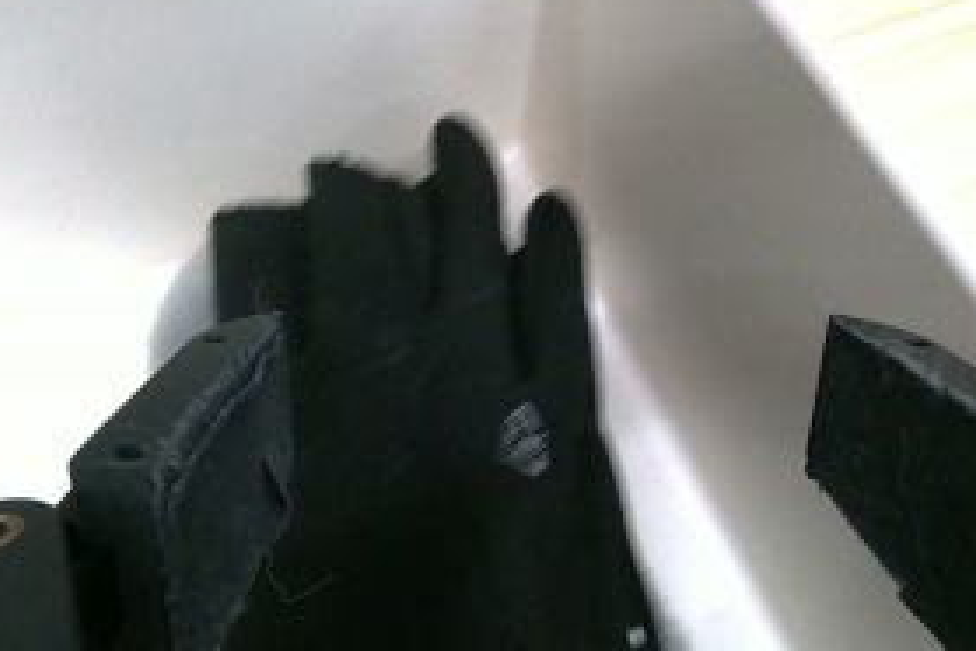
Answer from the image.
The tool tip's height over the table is 0.135 meters.
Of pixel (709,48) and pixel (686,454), pixel (686,454) is lower.
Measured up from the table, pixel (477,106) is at 0.032 meters.
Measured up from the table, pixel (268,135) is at 0.045 meters.
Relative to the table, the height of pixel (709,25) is 0.105 meters.
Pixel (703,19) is 0.105 meters above the table.
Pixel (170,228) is 0.020 meters above the table.
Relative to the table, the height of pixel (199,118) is 0.059 meters.
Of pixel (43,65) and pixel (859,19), pixel (43,65) is higher.
